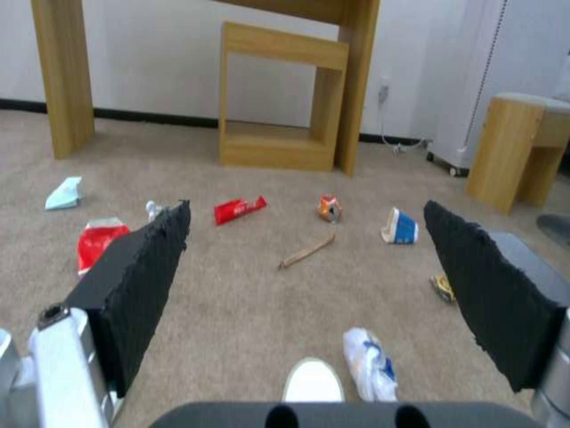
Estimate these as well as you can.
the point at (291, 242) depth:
0.92 meters
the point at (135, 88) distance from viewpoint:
1.72 meters
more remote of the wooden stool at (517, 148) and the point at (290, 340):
the wooden stool at (517, 148)
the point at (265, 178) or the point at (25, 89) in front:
the point at (265, 178)
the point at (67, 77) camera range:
1.20 meters
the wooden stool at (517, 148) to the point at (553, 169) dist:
0.32 meters
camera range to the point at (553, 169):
1.45 meters
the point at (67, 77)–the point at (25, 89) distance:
0.65 meters
